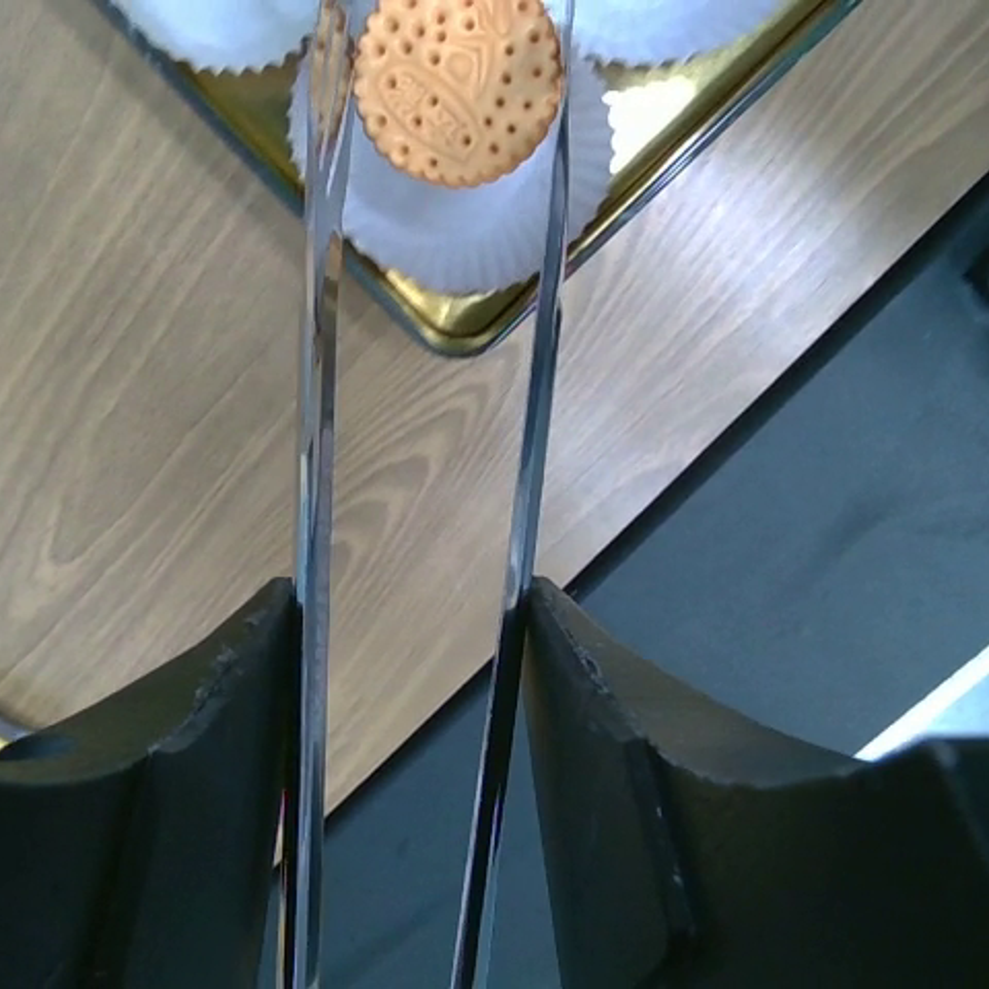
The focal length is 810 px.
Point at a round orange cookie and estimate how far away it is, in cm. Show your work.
Pixel: (460, 77)
Endpoints: (355, 93), (559, 93)
Apparent size = 559 - 355 = 204 px
True size ≈ 4.6 cm
Distance from the camera = focal length * true size / apparent size = 810 * 4.6 / 204 = 18.3 cm
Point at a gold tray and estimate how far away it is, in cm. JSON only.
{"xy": [666, 108], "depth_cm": 22.0}
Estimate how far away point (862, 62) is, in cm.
22.8
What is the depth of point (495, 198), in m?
0.226
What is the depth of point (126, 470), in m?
0.273
